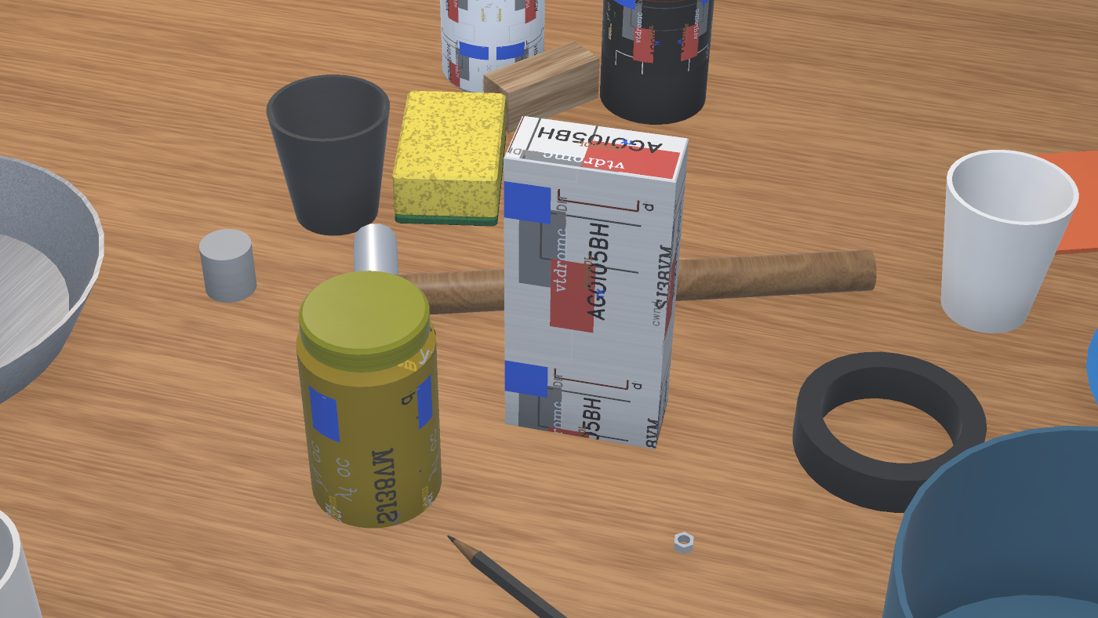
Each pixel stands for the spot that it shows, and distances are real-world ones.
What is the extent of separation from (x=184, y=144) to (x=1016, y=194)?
549 millimetres

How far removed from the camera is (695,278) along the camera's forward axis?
98.5 centimetres

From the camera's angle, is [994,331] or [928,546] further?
[994,331]

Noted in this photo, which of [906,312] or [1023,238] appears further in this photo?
[906,312]

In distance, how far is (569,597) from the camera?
82.2 centimetres

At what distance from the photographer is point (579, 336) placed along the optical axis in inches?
33.99

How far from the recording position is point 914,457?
0.901 m

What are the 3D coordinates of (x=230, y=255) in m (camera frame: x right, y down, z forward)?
(-0.189, -0.032, 0.979)

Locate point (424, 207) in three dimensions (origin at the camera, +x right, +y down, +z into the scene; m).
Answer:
(-0.079, -0.065, 1.050)

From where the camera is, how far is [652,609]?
2.679 ft

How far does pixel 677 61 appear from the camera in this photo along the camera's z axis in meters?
1.122

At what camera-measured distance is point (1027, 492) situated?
0.775 meters

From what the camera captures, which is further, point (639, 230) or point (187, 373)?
point (187, 373)

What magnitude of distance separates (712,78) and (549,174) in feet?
1.407

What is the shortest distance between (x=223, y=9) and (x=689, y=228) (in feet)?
1.436

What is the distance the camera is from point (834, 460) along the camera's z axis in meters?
0.865

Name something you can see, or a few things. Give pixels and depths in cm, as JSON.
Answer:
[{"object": "block", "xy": [546, 83], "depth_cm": 113.8}, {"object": "cup", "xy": [333, 166], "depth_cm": 100.5}]

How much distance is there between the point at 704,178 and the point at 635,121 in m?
0.080
